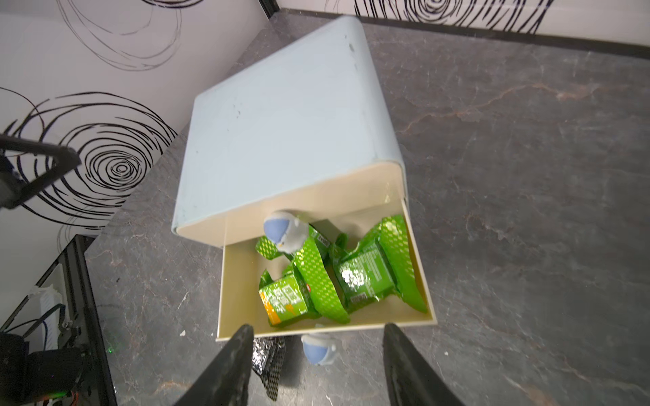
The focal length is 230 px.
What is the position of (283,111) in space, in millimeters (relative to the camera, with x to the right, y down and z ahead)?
(-25, -61, 163)

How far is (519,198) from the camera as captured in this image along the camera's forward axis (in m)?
0.231

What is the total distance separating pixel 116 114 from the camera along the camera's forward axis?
50.5 centimetres

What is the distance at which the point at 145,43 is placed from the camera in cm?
48.5

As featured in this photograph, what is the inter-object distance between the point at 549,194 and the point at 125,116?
748 mm

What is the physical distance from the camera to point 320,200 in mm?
151

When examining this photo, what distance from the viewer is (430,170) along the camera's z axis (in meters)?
0.276

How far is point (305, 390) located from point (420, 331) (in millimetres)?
136

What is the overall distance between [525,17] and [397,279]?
0.384 meters

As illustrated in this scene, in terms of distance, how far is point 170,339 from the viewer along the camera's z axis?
1.107ft

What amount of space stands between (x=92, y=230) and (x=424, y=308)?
2.507 feet

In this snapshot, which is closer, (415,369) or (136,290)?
(415,369)

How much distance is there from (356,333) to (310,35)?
26.8cm

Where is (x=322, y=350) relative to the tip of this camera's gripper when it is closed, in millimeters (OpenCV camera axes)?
(3, 52, 73)

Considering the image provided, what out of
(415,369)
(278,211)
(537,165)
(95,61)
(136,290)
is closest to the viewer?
(415,369)

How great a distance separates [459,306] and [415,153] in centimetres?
16.9

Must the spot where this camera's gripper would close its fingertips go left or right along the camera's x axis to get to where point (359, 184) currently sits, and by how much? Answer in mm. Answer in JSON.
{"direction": "right", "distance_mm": 24}

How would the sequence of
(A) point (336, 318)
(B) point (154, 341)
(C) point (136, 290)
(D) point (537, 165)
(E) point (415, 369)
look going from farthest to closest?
1. (C) point (136, 290)
2. (B) point (154, 341)
3. (D) point (537, 165)
4. (A) point (336, 318)
5. (E) point (415, 369)

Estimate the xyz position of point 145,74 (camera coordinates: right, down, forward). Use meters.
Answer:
(-0.385, -0.265, 0.508)

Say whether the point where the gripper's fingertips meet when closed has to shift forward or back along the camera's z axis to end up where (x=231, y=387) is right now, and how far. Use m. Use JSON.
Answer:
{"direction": "back", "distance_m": 0.024}

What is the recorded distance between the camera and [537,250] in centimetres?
21.1

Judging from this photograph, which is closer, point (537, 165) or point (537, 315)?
point (537, 315)

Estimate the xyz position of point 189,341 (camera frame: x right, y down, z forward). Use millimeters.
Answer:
(-182, 185, 323)

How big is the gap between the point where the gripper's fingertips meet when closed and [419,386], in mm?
42

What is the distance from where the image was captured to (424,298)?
154 millimetres

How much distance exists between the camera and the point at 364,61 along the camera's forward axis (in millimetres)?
154

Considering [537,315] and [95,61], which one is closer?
[537,315]
